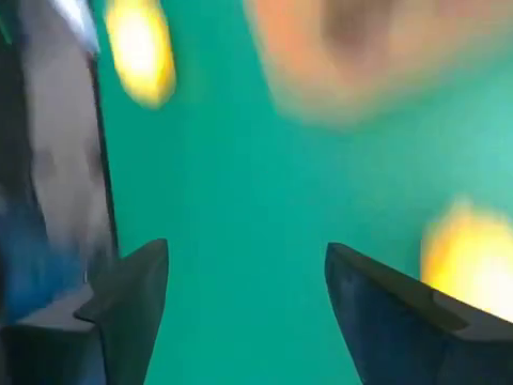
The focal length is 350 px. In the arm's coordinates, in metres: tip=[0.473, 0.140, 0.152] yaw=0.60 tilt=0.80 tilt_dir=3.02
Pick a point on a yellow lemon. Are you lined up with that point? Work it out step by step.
Yellow lemon: pixel (479, 265)
Spot straight below the gripper: (371, 247)
Error right in the image ~ 0.056 m
Error up in the image ~ -0.007 m
Image right, in the arm's axes = (cos(yaw), sin(yaw)) = (cos(0.60), sin(0.60)) = (0.825, 0.565)
Image up, in the arm's axes = (-sin(yaw), cos(yaw)) = (-0.565, 0.825)
Move = error right * image right + error up * image up = 0.056 * (0.825, 0.565) + (-0.007) * (-0.565, 0.825) = (0.050, 0.026) m
New position = tip + move = (0.473, 0.140) + (0.050, 0.026) = (0.523, 0.166) m
Distance to move = sqrt(0.050**2 + 0.026**2) = 0.056 m
Lined up (within 0.02 m)? 0.056 >= 0.02, so no
